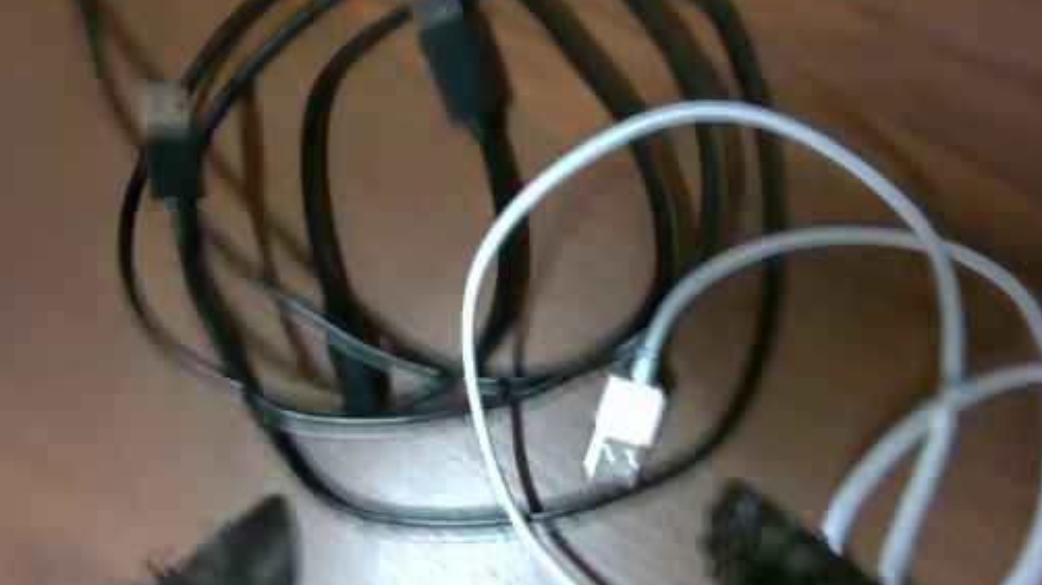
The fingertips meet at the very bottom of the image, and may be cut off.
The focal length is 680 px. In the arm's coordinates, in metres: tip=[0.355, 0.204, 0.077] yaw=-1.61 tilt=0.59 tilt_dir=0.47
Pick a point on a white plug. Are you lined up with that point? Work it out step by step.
White plug: at (632, 405)
Going straight down, the gripper lands at: (591, 474)
Gap right in the picture ≈ 0.011 m
Gap up in the picture ≈ 0.018 m
Picture right, in the arm's axes = (cos(yaw), sin(yaw)) = (cos(-1.61), sin(-1.61)) = (-0.039, -0.999)
Picture up, in the arm's axes = (-sin(yaw), cos(yaw)) = (0.999, -0.039)
Move = gap right · picture right + gap up · picture up = 0.011 · (-0.039, -0.999) + 0.018 · (0.999, -0.039) = (0.018, -0.012) m
New position = tip + move = (0.355, 0.204) + (0.018, -0.012) = (0.373, 0.192) m
Length of the move = √(0.018² + (-0.012)²) = 0.022 m
Lined up (within 0.02 m)? 0.022 ≥ 0.02, so no
